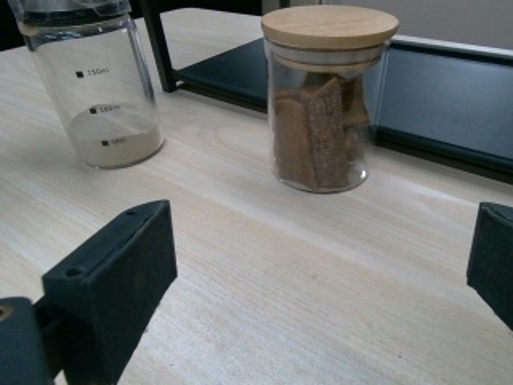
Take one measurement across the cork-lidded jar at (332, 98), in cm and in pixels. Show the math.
Physical span ≈ 5.8 cm
Edge pixels: (268, 98), (379, 98)
Apparent span = 379 - 268 = 111 px
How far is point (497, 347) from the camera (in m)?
0.13
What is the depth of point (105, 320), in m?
0.06
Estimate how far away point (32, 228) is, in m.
0.18
